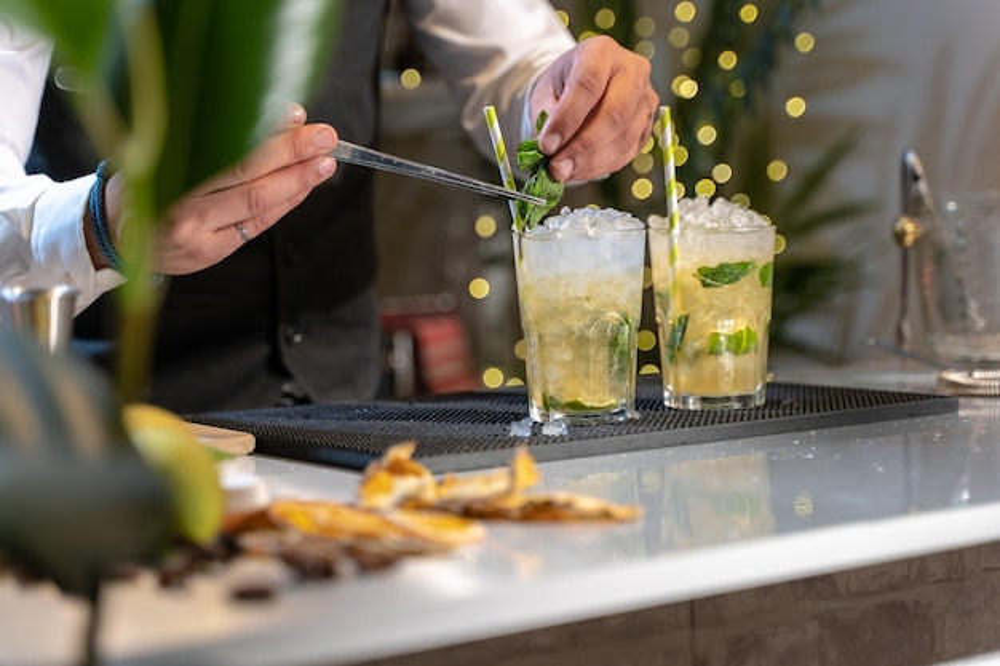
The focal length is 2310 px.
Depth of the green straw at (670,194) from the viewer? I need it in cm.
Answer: Its depth is about 152 centimeters.
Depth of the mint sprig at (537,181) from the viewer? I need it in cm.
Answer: Its depth is about 150 centimeters.
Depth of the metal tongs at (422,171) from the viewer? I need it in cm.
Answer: Its depth is about 143 centimeters.
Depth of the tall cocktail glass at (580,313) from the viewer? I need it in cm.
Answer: Its depth is about 143 centimeters.
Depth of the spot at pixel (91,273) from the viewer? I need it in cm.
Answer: Its depth is about 149 centimeters.
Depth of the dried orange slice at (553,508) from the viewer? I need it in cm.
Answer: Its depth is about 111 centimeters.
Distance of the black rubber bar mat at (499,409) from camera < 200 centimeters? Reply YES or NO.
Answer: YES.
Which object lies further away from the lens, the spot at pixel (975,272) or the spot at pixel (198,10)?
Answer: That would be the spot at pixel (975,272).
